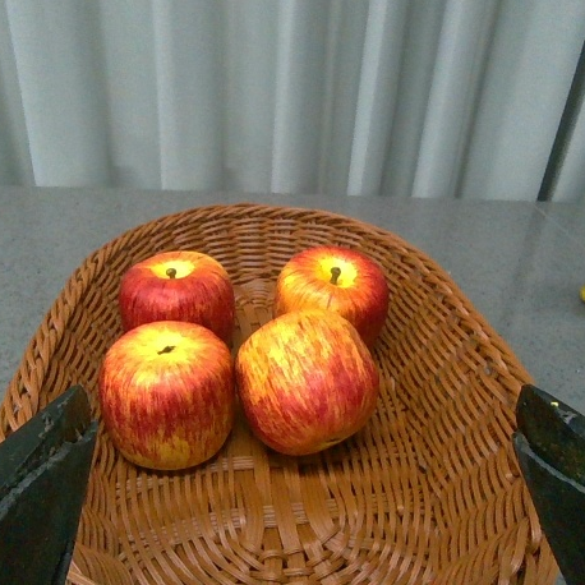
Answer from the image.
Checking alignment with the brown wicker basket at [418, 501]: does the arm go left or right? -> I'd say right.
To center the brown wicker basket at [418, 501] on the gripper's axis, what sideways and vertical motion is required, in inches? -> Move the gripper 2.8 in right and 5.5 in down.
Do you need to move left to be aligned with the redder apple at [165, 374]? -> Yep.
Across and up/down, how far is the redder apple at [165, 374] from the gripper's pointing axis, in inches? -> The sideways and vertical offset from the gripper's axis to the redder apple at [165, 374] is 1.8 in left and 3.1 in down.
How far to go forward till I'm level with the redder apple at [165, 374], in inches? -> 4.0 in forward.
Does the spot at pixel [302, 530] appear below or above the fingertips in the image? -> The spot at pixel [302, 530] appears below the fingertips in the image.
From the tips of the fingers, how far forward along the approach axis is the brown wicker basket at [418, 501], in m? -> 0.080 m ahead.
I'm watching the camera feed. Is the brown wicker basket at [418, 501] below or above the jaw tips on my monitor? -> In the frame, the brown wicker basket at [418, 501] is below the jaw tips.
